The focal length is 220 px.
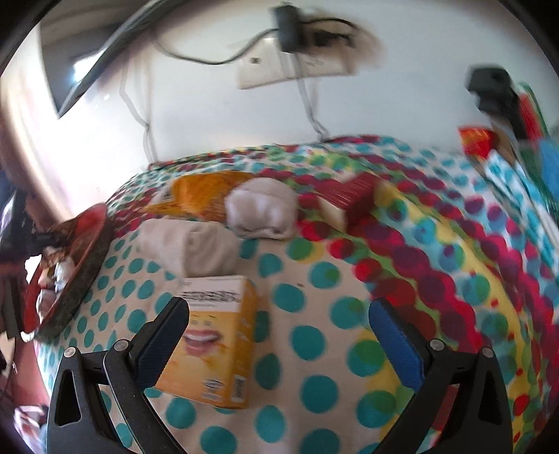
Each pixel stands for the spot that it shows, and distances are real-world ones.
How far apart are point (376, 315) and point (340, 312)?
42 mm

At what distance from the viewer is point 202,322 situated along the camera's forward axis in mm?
118

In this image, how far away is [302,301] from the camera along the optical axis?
14.7cm

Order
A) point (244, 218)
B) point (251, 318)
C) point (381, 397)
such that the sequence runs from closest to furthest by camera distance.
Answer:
point (381, 397) < point (251, 318) < point (244, 218)

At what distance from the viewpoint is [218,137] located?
37.0 centimetres

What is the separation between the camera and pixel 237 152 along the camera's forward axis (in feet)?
1.223

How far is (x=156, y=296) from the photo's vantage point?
0.178 m

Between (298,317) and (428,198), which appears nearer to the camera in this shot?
(298,317)

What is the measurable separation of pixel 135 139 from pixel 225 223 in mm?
438

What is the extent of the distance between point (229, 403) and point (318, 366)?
57 millimetres

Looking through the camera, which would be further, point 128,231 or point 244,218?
point 128,231

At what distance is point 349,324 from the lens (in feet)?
0.417

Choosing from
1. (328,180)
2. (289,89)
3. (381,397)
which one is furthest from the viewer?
(289,89)

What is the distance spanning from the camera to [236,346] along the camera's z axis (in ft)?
0.353

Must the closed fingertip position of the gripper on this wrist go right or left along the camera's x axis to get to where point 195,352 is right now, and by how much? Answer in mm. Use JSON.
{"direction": "left", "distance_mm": 49}

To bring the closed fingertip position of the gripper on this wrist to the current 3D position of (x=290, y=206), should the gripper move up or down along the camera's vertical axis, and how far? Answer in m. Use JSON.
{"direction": "up", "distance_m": 0.063}

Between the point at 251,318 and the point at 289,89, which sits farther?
the point at 289,89

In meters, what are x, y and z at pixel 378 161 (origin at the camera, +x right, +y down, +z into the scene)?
(0.134, -0.103, 0.256)

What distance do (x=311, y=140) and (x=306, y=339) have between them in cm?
30.8

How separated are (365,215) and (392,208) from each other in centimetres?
2.9

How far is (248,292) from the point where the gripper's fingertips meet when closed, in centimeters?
2.3

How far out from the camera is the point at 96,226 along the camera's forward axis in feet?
1.111

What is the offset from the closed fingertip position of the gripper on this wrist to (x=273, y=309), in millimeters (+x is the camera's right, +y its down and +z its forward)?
(-5, 14, 18)

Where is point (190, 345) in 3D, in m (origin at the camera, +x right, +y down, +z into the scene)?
(-0.052, 0.064, 0.108)

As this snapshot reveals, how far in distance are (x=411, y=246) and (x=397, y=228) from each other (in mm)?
23

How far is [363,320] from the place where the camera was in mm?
126

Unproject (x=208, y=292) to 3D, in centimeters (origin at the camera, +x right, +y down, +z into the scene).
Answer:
(-4.6, 3.6, 13.3)
